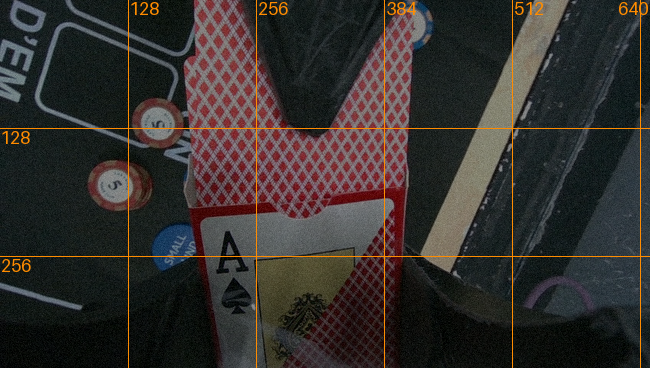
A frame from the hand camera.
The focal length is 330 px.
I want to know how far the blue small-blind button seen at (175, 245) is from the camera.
I'd estimate 280 millimeters.
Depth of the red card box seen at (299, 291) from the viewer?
It's roughly 101 millimeters from the lens.
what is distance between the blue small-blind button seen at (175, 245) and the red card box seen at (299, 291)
Roughly 218 millimeters in a straight line.
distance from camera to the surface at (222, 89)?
Estimated at 87 millimeters.
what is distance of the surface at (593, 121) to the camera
About 308 millimeters from the camera.
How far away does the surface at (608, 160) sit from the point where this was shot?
I'd say 314 millimeters.
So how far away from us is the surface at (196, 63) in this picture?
Roughly 85 millimeters.
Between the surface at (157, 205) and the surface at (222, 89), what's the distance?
Somewhere around 228 millimeters.
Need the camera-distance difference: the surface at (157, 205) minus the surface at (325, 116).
by 189 millimeters
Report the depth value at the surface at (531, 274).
Close to 324 millimeters.
